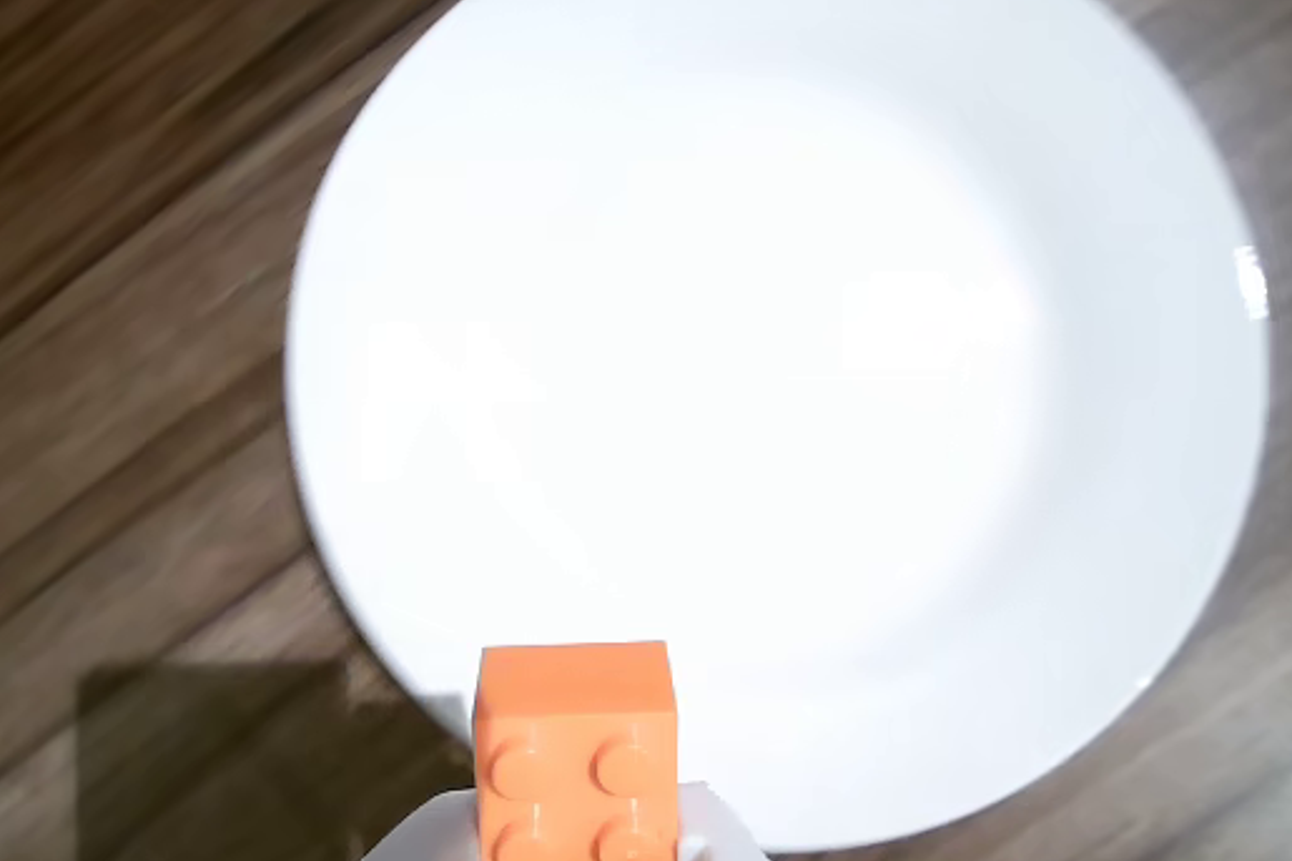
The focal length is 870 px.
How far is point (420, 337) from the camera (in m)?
0.176
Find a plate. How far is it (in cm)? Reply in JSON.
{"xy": [829, 166], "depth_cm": 18.2}
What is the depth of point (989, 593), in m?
0.164
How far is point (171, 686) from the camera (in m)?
0.194
